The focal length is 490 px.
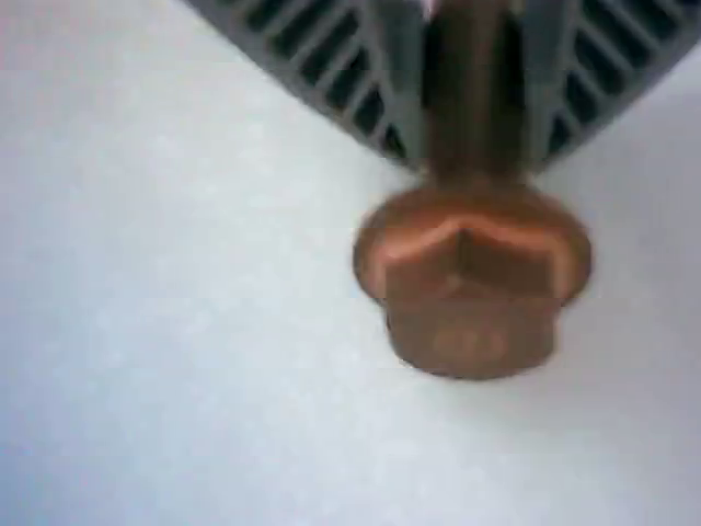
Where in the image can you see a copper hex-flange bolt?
(470, 285)

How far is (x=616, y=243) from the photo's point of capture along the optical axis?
12.3cm

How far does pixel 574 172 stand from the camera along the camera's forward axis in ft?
0.371

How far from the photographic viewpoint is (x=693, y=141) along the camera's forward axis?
0.363 feet

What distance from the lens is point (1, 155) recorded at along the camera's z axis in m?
0.109

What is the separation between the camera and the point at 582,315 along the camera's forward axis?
0.134 metres

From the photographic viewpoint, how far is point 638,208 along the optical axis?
11.9cm
